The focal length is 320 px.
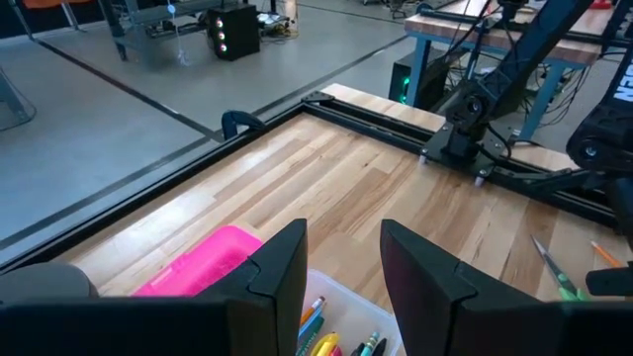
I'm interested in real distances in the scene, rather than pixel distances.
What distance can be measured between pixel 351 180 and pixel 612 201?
1.201 feet

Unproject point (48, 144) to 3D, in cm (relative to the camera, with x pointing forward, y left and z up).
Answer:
(218.6, 186.1, 24.7)

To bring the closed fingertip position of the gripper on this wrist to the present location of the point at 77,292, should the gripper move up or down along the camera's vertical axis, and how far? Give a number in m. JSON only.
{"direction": "down", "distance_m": 0.113}

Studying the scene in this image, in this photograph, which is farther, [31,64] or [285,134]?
[31,64]

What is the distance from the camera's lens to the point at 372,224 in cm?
50.0

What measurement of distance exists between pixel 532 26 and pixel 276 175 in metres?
0.452

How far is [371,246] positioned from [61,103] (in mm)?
3245

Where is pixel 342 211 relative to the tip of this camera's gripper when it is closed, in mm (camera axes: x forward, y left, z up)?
(414, -29, -31)

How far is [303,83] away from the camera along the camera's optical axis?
309.7 cm

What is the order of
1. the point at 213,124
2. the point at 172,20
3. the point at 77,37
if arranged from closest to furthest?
the point at 213,124, the point at 172,20, the point at 77,37

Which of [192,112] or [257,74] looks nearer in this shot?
[192,112]

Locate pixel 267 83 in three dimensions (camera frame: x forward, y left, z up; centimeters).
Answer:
(309.0, 49.4, 93.7)

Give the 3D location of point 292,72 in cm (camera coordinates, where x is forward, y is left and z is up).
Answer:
(332.3, 27.4, 112.1)

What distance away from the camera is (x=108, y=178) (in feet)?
6.269

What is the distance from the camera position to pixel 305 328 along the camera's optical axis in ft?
1.184

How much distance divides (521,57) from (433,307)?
1.690 feet

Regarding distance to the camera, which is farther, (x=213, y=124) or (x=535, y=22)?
(x=213, y=124)

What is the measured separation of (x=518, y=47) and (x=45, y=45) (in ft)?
16.746

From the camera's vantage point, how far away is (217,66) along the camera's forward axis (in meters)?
3.411

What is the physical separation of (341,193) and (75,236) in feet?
1.344

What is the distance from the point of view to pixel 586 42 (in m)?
1.248

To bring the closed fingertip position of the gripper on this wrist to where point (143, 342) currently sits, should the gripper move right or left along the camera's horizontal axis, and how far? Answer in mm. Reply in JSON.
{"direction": "left", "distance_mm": 29}

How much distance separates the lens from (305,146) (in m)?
0.670

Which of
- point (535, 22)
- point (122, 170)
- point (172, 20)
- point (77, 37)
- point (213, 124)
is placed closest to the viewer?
point (535, 22)

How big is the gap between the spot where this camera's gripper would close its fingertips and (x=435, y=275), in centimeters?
4.4

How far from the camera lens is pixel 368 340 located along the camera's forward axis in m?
0.360

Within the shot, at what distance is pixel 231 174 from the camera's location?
1.952 ft
